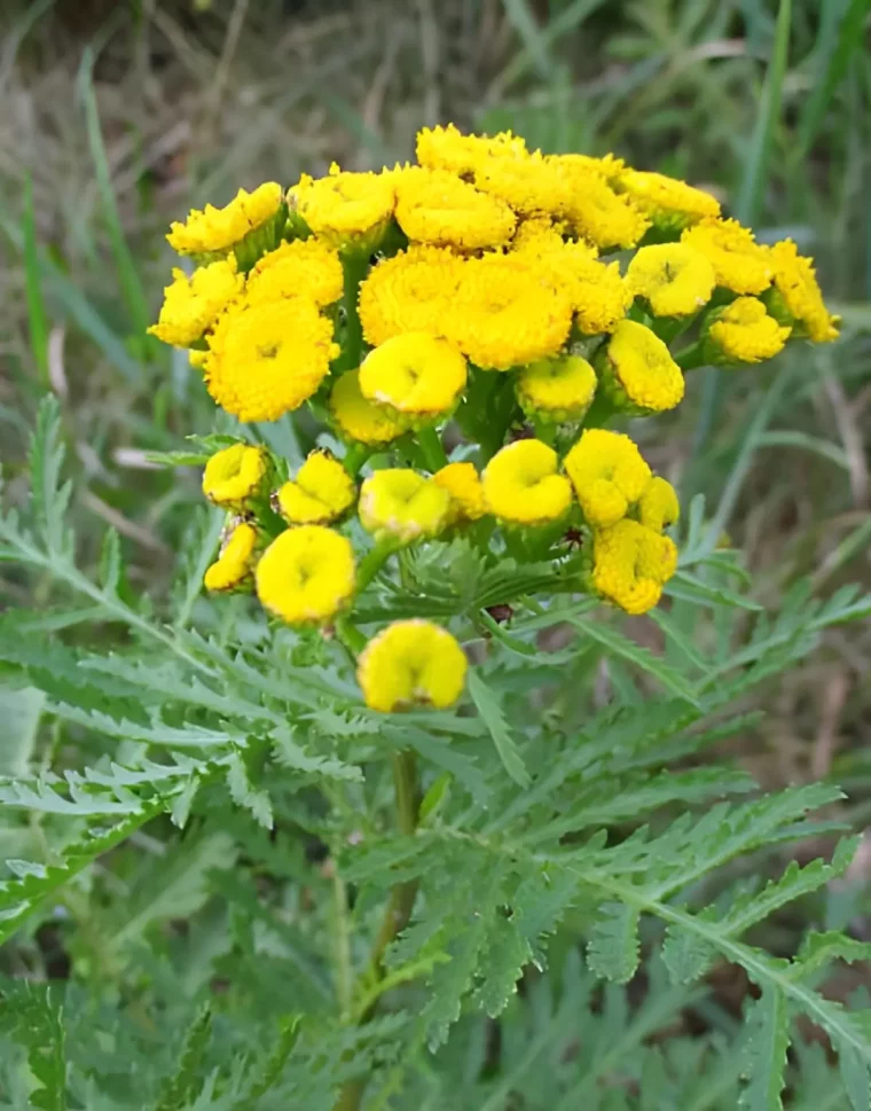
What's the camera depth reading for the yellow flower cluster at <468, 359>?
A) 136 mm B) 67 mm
A) 136 mm

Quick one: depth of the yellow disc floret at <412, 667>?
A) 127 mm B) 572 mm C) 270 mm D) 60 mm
A) 127 mm

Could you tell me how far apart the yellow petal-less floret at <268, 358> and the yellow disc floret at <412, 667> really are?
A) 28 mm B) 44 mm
A) 28 mm

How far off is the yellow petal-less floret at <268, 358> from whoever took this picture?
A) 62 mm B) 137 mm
B) 137 mm

